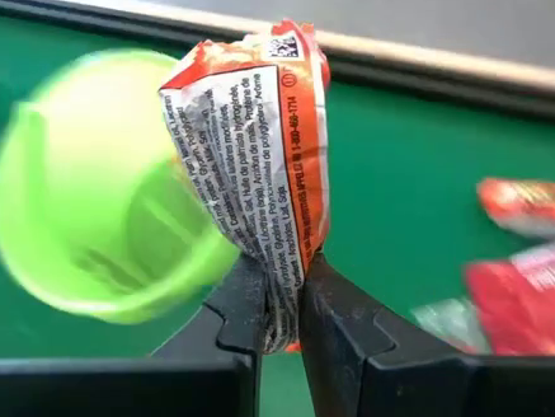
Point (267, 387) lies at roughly 0.285 m from the camera.
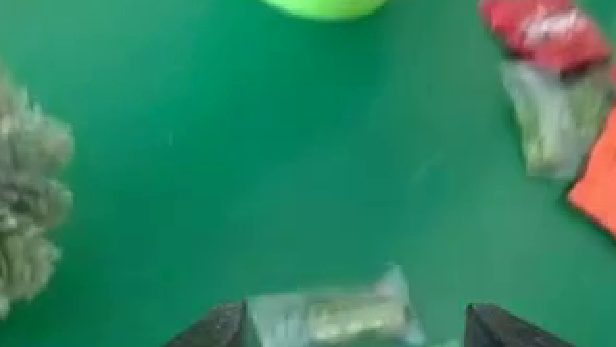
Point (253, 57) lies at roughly 0.389 m from the camera.
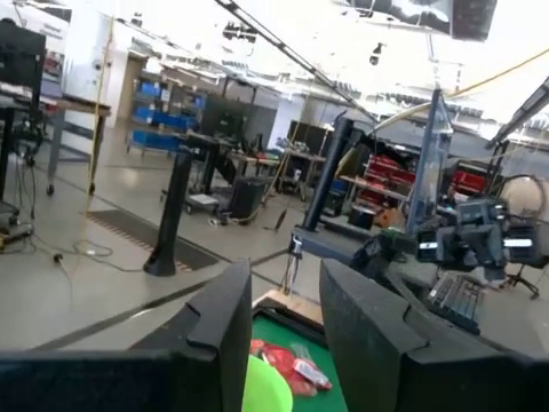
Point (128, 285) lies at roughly 2.569 m from the camera.
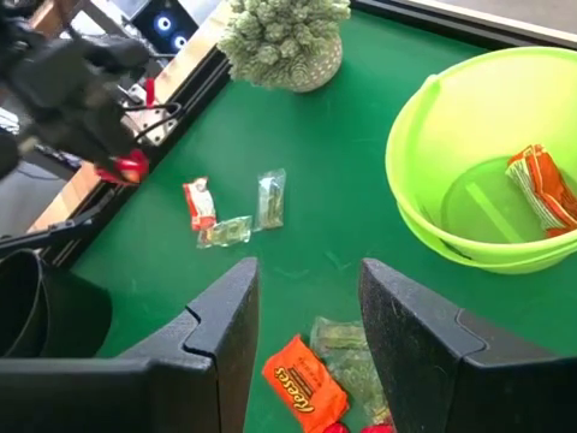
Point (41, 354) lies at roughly 0.441 m from the camera.
